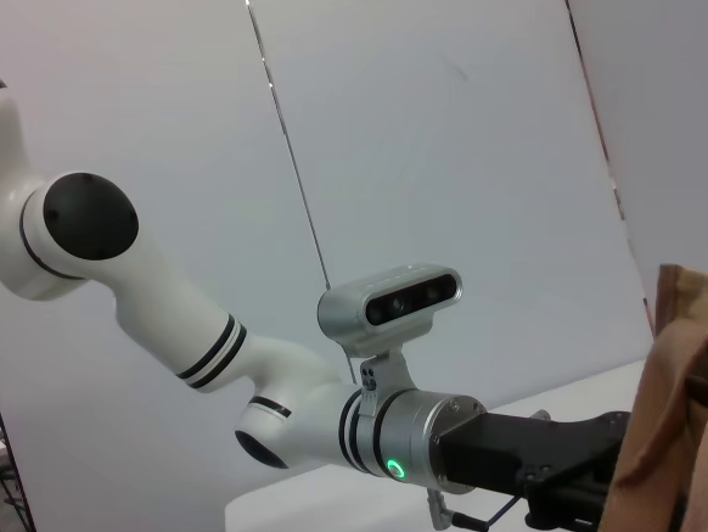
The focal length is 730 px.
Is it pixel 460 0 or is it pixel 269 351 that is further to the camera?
pixel 460 0

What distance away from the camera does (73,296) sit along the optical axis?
891mm

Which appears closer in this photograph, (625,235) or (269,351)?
(269,351)

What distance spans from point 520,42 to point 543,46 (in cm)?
3.2

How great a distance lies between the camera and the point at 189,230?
909 mm

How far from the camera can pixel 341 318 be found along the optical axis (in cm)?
54.6

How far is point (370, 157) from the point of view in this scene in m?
0.94

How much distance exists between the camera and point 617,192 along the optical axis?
3.281 ft

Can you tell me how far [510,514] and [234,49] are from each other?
2.025 feet

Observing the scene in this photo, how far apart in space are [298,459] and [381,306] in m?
0.17

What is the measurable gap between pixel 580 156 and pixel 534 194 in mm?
81

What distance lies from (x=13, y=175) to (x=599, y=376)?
76.7cm

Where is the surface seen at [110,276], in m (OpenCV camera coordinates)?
(-0.190, 0.008, 0.578)

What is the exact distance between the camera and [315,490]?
0.89 metres

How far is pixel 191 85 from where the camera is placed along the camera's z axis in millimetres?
902

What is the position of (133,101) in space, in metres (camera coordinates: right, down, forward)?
(-0.266, -0.198, 0.893)

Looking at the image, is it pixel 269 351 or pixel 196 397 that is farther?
pixel 196 397

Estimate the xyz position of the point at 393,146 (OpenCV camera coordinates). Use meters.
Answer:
(0.051, -0.154, 0.946)

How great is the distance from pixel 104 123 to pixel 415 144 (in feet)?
1.26

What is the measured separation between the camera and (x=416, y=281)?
0.56 m

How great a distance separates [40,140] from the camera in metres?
0.88
